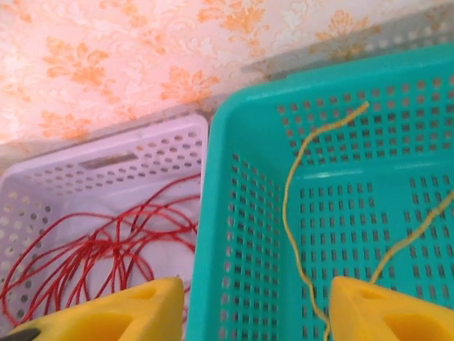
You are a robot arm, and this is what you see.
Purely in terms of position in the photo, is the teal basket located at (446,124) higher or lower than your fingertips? Higher
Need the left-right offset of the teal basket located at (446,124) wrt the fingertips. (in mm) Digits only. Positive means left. -153
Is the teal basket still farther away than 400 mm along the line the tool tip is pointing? No
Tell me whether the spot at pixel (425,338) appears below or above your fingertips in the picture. Below
